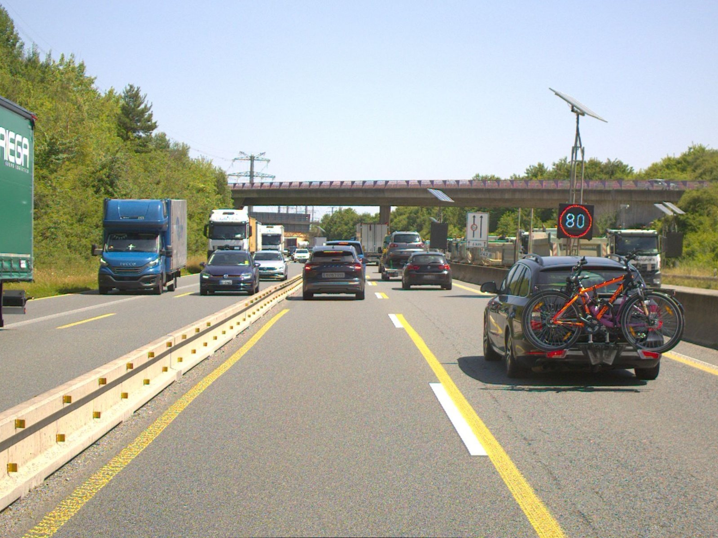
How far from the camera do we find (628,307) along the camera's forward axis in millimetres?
16007

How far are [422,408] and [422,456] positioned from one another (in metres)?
3.13

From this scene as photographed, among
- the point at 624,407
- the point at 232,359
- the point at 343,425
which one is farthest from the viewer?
the point at 232,359

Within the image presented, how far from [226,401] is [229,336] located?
7.54 meters

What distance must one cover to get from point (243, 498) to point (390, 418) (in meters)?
4.58

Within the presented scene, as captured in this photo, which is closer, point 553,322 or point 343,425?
point 343,425

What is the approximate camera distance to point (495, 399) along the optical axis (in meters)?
15.5

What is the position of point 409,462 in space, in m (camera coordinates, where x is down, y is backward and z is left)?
(1.36, -10.94, -0.36)

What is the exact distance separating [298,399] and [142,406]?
2.23m

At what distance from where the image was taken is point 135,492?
9.49 m

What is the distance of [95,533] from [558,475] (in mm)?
3536

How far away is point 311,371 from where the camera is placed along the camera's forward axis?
18.8 m

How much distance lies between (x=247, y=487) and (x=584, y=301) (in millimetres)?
7119

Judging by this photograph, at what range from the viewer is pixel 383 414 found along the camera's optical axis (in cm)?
1400

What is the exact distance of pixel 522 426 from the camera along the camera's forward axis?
13365 millimetres

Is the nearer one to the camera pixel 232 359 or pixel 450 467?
pixel 450 467

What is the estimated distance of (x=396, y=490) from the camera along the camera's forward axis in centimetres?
974

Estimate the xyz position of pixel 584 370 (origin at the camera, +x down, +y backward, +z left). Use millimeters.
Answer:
(1066, -16333, -2398)

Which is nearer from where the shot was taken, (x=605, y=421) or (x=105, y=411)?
(x=105, y=411)

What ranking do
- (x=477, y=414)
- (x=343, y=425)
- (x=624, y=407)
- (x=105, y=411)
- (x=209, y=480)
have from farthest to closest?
1. (x=624, y=407)
2. (x=477, y=414)
3. (x=343, y=425)
4. (x=105, y=411)
5. (x=209, y=480)

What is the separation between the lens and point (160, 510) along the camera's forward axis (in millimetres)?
8874

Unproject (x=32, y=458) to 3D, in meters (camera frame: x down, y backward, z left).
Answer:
(1.16, -9.43, 2.01)

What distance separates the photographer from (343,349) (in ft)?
73.7
